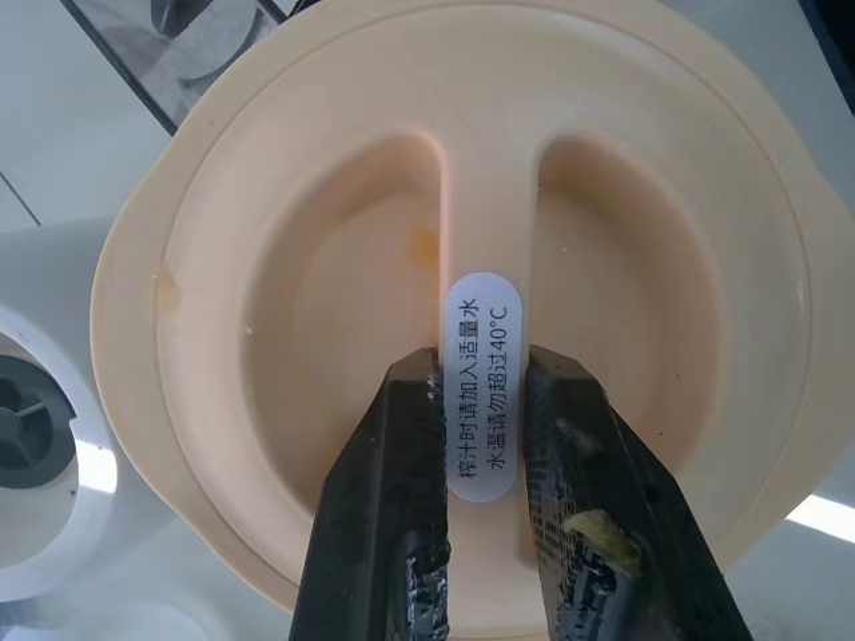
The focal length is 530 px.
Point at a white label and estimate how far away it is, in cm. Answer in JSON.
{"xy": [481, 387], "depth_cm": 9.0}
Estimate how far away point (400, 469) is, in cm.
6.6
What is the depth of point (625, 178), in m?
0.10
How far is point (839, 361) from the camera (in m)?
0.10
